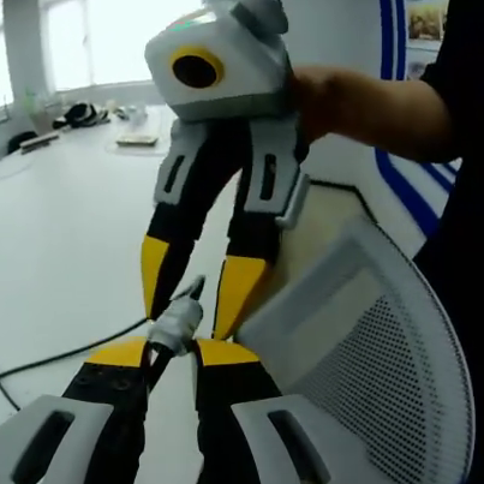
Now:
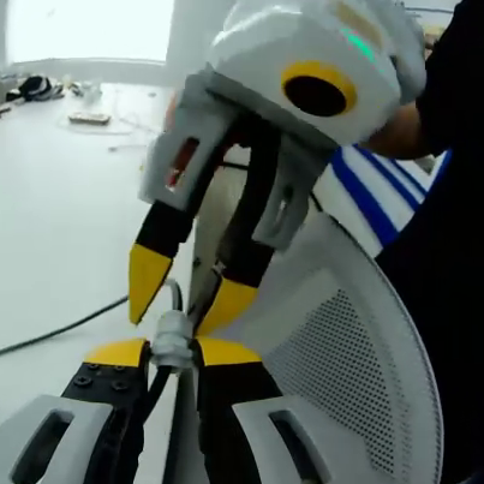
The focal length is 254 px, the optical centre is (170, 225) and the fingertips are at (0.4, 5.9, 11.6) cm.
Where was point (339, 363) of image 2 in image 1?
[379, 372]
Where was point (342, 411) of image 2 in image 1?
[383, 419]
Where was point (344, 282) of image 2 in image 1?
[383, 286]
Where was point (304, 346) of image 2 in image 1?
[350, 359]
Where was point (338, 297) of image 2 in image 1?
[379, 303]
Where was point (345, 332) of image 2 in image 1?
[386, 340]
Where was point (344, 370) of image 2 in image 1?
[383, 379]
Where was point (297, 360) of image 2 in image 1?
[343, 374]
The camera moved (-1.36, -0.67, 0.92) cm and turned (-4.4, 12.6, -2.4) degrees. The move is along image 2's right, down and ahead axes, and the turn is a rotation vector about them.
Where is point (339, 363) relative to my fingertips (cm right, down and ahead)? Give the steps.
In image 1: (379, 372)
Lens distortion: too large to triangulate
Depth ~ 14.8 cm
Right of the camera ~ 13.6 cm
Down from the camera ~ 11.0 cm
From the fingertips = (right, down, depth) - fingertips = (13.6, 11.0, 14.8) - (0.4, 5.9, 11.6) = (13.2, 5.1, 3.2) cm
Between the fingers? no
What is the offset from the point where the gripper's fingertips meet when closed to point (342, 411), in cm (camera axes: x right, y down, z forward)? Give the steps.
In image 1: (383, 419)
Lens distortion: too large to triangulate
Depth ~ 12.6 cm
Right of the camera ~ 13.9 cm
Down from the camera ~ 14.9 cm
From the fingertips = (right, down, depth) - fingertips = (13.9, 14.9, 12.6) - (0.4, 5.9, 11.6) = (13.5, 9.0, 1.0) cm
Between the fingers? no
